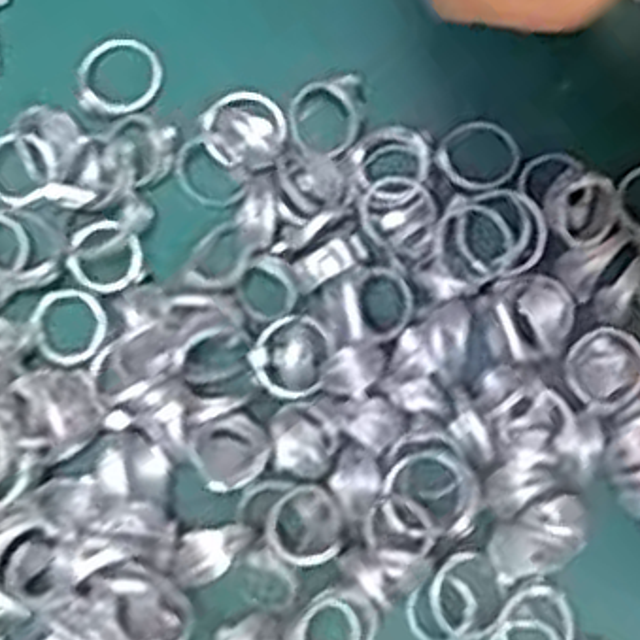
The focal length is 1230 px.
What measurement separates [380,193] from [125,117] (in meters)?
0.083

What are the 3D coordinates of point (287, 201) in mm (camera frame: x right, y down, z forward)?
(-9, -35, 368)

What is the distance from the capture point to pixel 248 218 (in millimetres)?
376

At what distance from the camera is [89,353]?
0.381 m

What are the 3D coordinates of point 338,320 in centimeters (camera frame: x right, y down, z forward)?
(0.6, 0.0, 37.4)

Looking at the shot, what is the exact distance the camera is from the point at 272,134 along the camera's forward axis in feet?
1.227

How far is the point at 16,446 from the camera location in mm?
370

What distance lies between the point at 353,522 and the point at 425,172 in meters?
0.103

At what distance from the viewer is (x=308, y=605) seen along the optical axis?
0.367 m

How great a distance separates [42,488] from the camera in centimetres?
38.1

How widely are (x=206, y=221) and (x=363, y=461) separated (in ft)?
0.280

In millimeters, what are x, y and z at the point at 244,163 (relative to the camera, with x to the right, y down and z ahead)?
(-22, -47, 371)

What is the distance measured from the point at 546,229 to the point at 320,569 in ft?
0.384

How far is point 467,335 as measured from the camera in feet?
1.197

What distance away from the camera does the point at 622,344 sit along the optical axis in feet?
1.147

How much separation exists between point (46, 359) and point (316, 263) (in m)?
0.086

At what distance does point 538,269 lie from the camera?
355 millimetres

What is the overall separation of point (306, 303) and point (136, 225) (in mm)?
55
